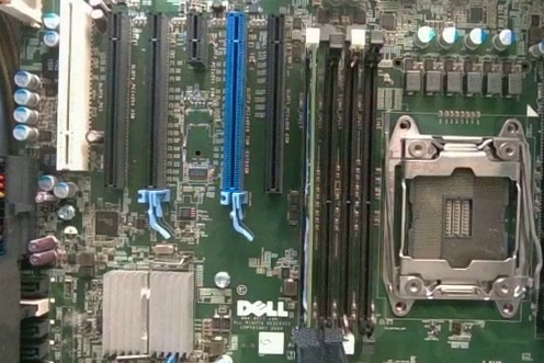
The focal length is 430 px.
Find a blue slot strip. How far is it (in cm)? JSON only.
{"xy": [234, 197], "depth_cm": 21.2}
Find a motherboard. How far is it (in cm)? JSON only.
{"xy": [333, 127], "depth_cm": 22.5}
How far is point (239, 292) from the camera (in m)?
0.23
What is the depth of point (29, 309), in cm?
21.6
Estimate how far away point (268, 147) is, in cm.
22.3
